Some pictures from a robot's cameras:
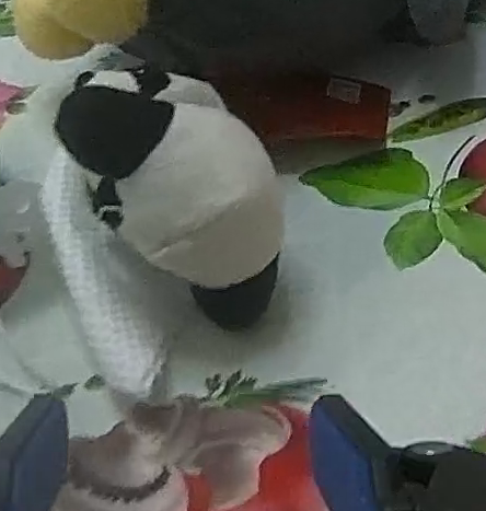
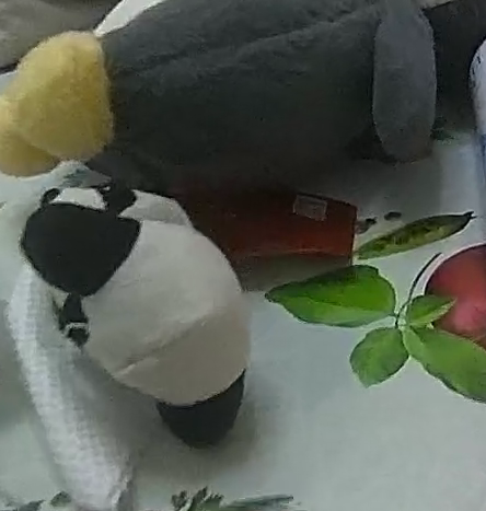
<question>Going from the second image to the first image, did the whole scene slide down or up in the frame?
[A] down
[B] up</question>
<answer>[B]</answer>
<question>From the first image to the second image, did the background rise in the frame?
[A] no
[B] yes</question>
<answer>[A]</answer>
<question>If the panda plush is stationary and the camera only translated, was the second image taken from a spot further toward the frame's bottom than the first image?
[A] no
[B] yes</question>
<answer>[A]</answer>
